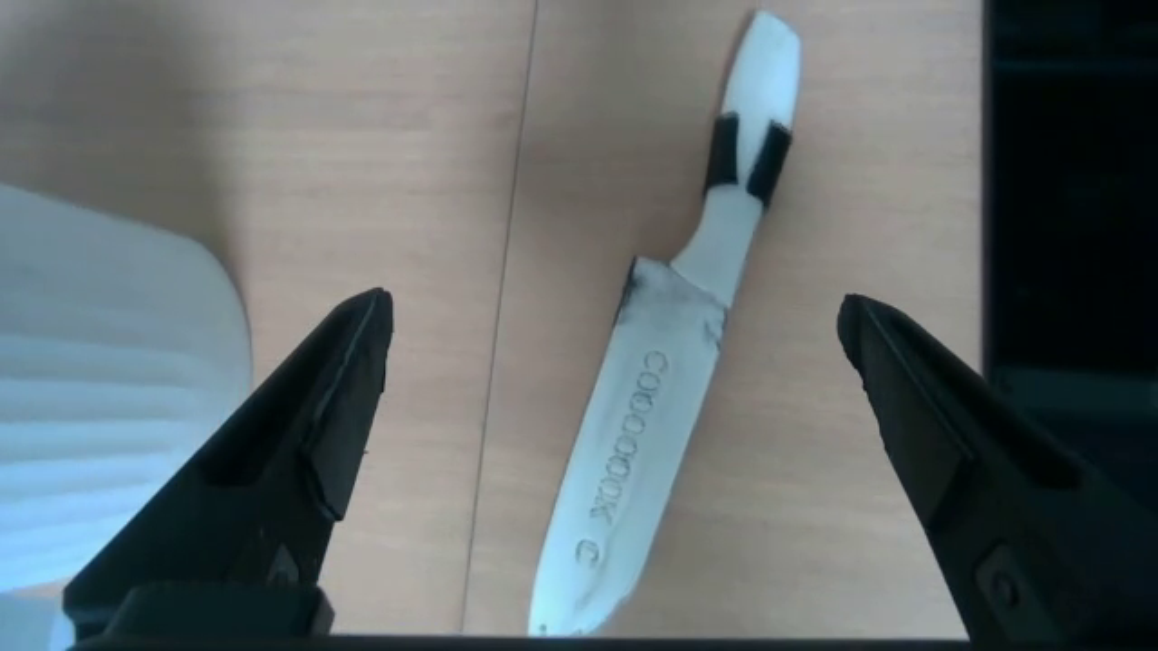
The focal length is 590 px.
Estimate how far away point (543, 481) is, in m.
0.229
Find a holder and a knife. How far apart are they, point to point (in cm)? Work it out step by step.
Holder: at (91, 416), depth ≈ 22.0 cm
Knife: at (666, 407), depth ≈ 22.2 cm
Gap in the image plane ≈ 21.6 cm
Depth gap = 22.2 − 22.0 = 0.2 cm
Straight-line distance = √(gap in the image plane² + depth gap²) = √(21.6² + 0.2²) = 21.6 cm
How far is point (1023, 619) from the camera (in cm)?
7.2
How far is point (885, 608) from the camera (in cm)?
19.8
